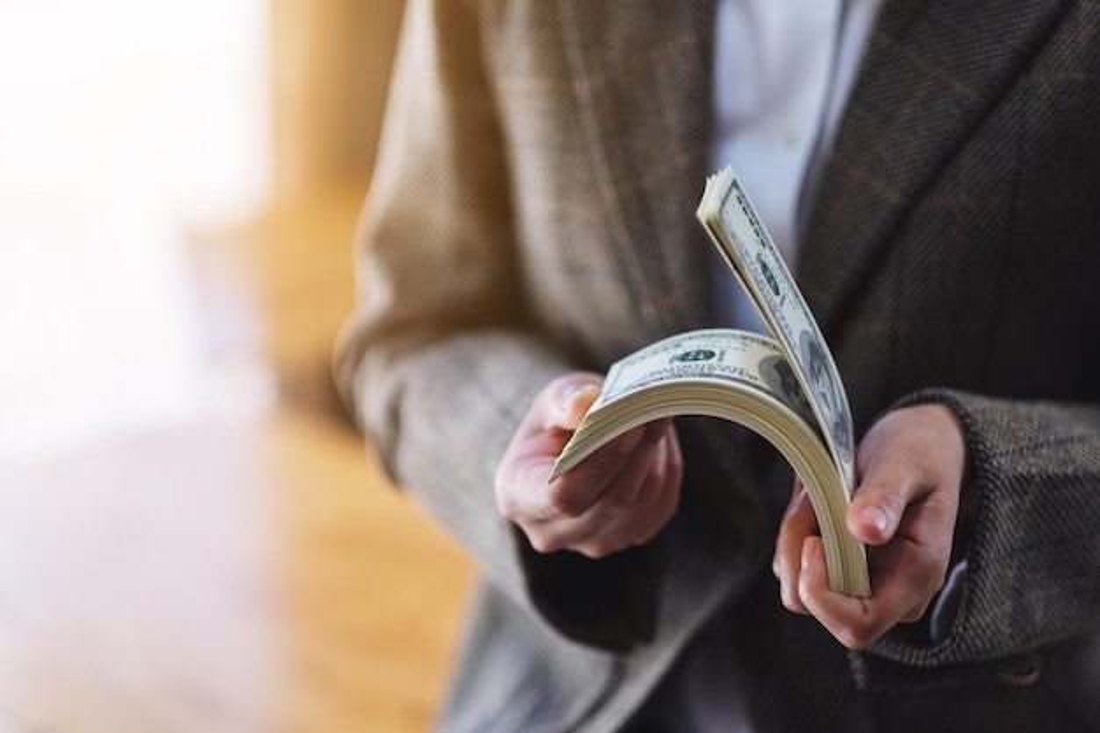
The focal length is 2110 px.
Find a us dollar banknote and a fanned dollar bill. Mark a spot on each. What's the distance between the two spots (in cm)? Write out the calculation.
Us dollar banknote: at (781, 308), depth ≈ 74.5 cm
Fanned dollar bill: at (747, 382), depth ≈ 75.6 cm
Offset across the image ≈ 2.8 cm
Depth offset = 75.6 - 74.5 = 1.1 cm
Total distance = √(offset across the image² + depth offset²) = √(2.8² + 1.1²) = 3.0 cm
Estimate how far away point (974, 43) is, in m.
0.885
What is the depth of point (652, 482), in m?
0.864
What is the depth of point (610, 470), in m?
0.836
